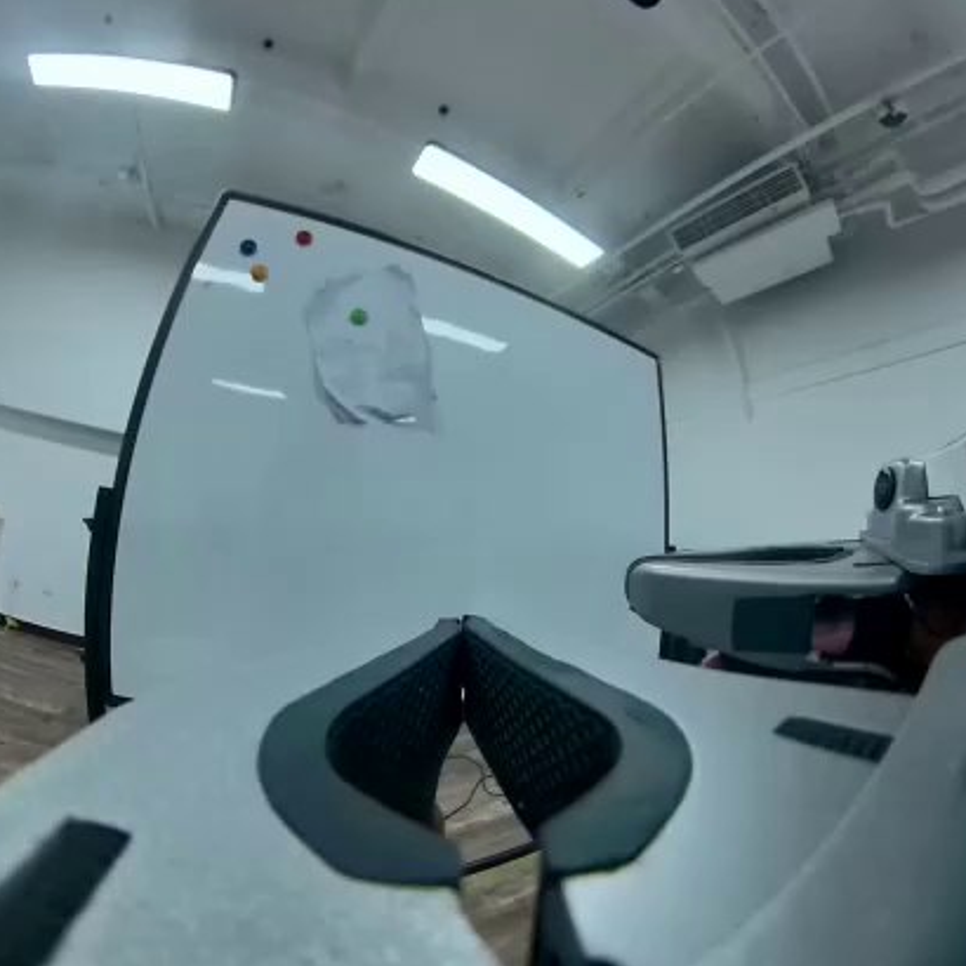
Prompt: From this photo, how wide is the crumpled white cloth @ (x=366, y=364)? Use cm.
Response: 21.6 centimeters wide.

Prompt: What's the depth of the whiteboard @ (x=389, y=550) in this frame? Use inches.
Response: It's roughly 23.7 inches from the lens.

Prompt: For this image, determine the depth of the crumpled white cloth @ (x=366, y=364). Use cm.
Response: About 63.6 centimeters.

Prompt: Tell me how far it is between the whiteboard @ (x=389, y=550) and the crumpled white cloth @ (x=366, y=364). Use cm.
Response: It comes to 33.7 centimeters.

